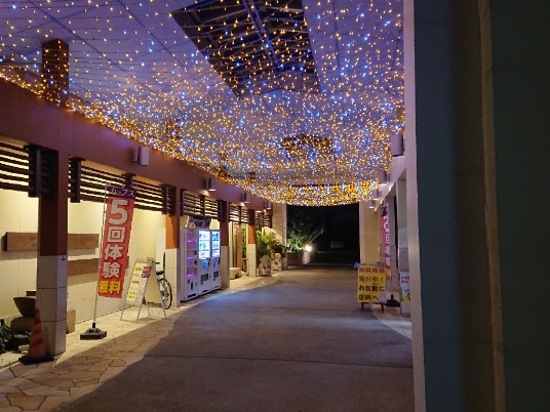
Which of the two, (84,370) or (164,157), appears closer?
(84,370)

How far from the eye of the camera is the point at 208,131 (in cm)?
1183

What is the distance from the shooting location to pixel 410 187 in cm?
257

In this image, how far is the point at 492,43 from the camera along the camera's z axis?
2.20 meters

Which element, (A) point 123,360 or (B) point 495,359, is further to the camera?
(A) point 123,360

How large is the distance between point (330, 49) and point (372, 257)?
16.3 meters

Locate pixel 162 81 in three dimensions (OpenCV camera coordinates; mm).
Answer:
(-2115, -2341, 8446)

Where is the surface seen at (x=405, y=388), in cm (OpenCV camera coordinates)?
(139, 197, 510)

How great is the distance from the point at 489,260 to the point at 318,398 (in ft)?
10.0

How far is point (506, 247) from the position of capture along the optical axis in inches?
83.4

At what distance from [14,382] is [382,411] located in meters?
4.06

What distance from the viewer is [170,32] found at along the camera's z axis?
666 cm

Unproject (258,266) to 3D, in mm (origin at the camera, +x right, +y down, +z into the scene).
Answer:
(-785, 2705, 20362)

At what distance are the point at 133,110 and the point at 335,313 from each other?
6.39 metres

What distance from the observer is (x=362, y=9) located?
20.3ft

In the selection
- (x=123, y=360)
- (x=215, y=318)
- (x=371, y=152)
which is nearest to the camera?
(x=123, y=360)

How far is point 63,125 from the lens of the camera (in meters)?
6.68

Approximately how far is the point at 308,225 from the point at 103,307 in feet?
63.8

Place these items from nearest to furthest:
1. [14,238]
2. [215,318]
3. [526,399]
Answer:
1. [526,399]
2. [14,238]
3. [215,318]

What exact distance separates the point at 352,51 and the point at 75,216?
606cm

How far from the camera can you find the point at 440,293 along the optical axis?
2.33 m

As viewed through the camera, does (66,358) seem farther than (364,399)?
Yes

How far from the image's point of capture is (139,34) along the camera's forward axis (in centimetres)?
664
